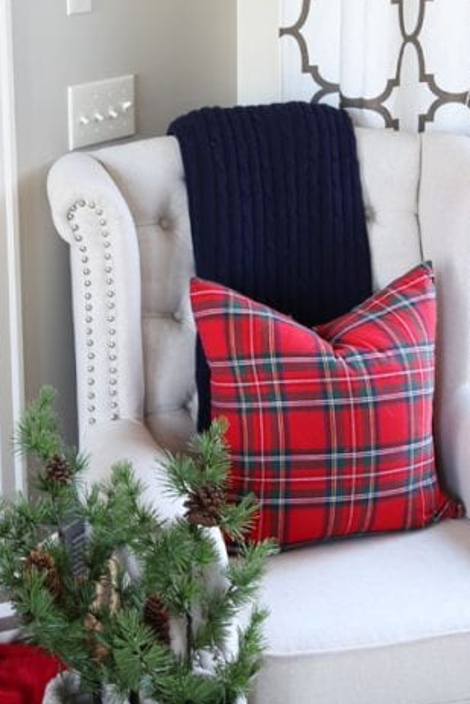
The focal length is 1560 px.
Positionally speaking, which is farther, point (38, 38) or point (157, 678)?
point (38, 38)

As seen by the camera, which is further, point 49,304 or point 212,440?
point 49,304

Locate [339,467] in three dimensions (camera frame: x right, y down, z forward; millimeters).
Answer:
(158, 174, 2383)

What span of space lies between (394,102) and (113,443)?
0.90 metres

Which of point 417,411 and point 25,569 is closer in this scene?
point 25,569

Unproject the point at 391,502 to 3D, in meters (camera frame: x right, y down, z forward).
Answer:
(0.24, 0.23, 2.43)

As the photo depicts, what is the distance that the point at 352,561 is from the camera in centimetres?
235

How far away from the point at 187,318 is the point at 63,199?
330 mm

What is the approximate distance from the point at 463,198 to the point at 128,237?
1.90ft

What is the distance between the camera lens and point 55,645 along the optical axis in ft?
6.40

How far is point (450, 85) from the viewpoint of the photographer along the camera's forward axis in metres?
2.84

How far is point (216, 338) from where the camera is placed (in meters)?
2.39

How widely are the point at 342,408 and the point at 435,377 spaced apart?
0.34m

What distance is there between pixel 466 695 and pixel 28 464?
2.70ft

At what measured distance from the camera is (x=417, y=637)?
2.17 metres

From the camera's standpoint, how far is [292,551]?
2.39m

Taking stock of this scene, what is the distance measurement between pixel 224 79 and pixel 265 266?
583 mm

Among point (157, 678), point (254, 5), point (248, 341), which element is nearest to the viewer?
point (157, 678)

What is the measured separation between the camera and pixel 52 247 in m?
2.62

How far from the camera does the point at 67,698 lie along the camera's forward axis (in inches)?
78.1

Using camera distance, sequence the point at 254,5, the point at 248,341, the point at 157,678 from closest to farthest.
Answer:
the point at 157,678 < the point at 248,341 < the point at 254,5

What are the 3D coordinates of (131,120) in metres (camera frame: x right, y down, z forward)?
(-0.19, -0.42, 2.79)

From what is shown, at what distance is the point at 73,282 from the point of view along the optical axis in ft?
8.25
